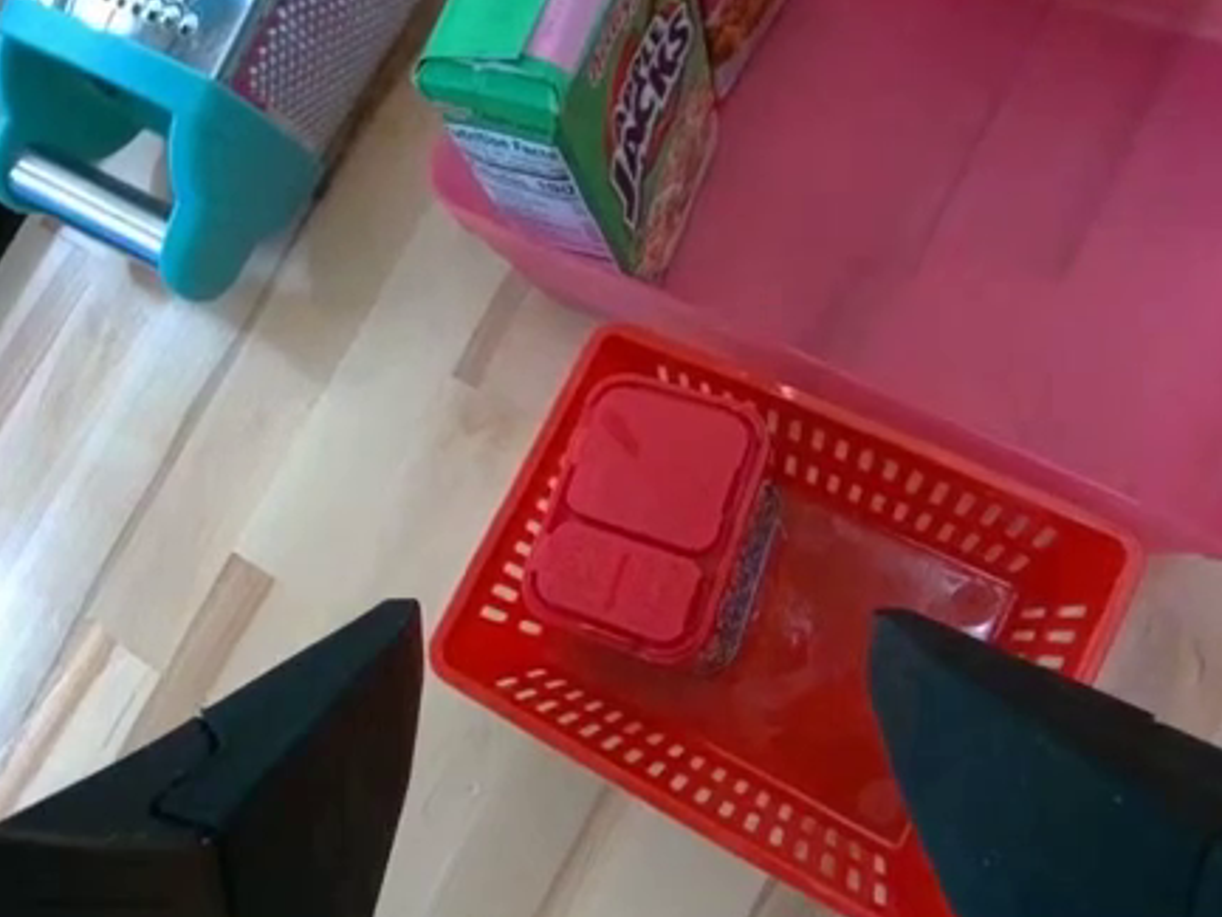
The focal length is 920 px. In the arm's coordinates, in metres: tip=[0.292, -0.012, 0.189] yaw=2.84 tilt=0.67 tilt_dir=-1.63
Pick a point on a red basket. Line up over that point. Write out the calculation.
Red basket: pixel (740, 746)
Spot straight below the gripper: (711, 719)
Offset right in the image: about 0.009 m
Offset up in the image: about -0.009 m
Image right, in the arm's axes = (cos(yaw), sin(yaw)) = (cos(2.84), sin(2.84)) = (-0.955, 0.297)
Image up, in the arm's axes = (-sin(yaw), cos(yaw)) = (-0.297, -0.955)
Move = offset right * image right + offset up * image up = 0.009 * (-0.955, 0.297) + (-0.009) * (-0.297, -0.955) = (-0.006, 0.011) m
New position = tip + move = (0.292, -0.012) + (-0.006, 0.011) = (0.286, -0.001) m
Length of the move = sqrt((-0.006)^2 + 0.011^2) = 0.013 m
Already lined up (within 0.02 m)? 0.013 < 0.02, so yes
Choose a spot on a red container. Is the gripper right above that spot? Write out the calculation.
Red container: pixel (653, 500)
Spot straight below the gripper: (711, 719)
Offset right in the image: about -0.008 m
Offset up in the image: about 0.047 m
Image right, in the arm's axes = (cos(yaw), sin(yaw)) = (cos(2.84), sin(2.84)) = (-0.955, 0.297)
Image up, in the arm's axes = (-sin(yaw), cos(yaw)) = (-0.297, -0.955)
Move = offset right * image right + offset up * image up = -0.008 * (-0.955, 0.297) + 0.047 * (-0.297, -0.955) = (-0.006, -0.047) m
New position = tip + move = (0.292, -0.012) + (-0.006, -0.047) = (0.286, -0.059) m
Length of the move = sqrt((-0.006)^2 + (-0.047)^2) = 0.047 m
Lined up (within 0.02 m)? 0.047 >= 0.02, so no
